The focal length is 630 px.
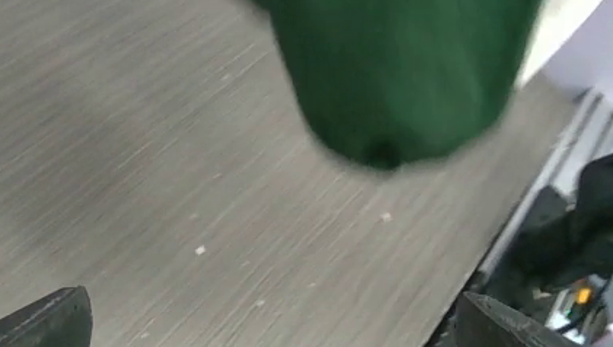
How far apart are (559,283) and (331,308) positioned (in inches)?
9.68

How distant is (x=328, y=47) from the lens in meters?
0.194

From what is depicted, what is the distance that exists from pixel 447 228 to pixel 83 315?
1.674 feet

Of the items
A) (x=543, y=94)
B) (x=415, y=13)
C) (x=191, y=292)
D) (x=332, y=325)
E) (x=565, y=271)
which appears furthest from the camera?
(x=543, y=94)

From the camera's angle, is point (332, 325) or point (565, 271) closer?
point (332, 325)

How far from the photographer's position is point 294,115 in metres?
0.592

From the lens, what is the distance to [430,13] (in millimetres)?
192

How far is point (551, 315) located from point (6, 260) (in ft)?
1.623

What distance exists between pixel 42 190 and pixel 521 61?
1.179 ft

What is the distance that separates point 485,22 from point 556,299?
50.5 cm

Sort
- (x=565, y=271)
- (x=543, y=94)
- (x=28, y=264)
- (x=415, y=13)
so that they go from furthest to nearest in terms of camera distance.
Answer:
1. (x=543, y=94)
2. (x=565, y=271)
3. (x=28, y=264)
4. (x=415, y=13)

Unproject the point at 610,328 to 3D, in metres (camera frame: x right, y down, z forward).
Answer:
(0.311, 0.160, 0.644)

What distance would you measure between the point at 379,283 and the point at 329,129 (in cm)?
35.9

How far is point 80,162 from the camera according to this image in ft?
1.557

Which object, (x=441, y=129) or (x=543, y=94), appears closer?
(x=441, y=129)

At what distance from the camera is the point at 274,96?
593 mm

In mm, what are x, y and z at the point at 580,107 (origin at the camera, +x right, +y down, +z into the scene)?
(345, -82, 816)

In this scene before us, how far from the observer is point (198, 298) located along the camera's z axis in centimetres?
46.6

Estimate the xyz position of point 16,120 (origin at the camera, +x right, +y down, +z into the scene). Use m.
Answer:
(-0.219, -0.040, 0.468)

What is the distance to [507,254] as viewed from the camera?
0.627 metres

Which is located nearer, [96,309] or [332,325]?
[96,309]

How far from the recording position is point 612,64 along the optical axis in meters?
0.814

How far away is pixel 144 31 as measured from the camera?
56.0 centimetres
